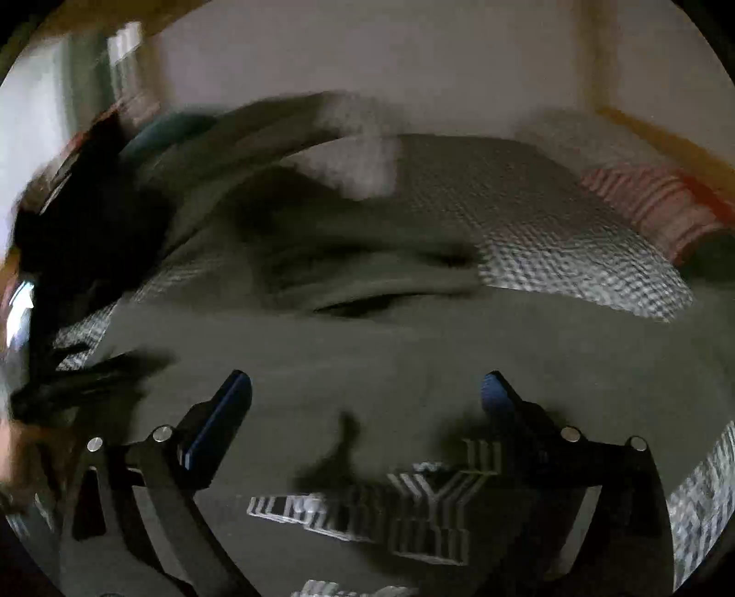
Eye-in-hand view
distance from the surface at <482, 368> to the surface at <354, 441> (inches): 4
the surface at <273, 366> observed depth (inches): 8
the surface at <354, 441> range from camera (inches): 6
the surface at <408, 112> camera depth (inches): 34
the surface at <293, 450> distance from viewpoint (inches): 6
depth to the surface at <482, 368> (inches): 7
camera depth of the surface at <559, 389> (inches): 6
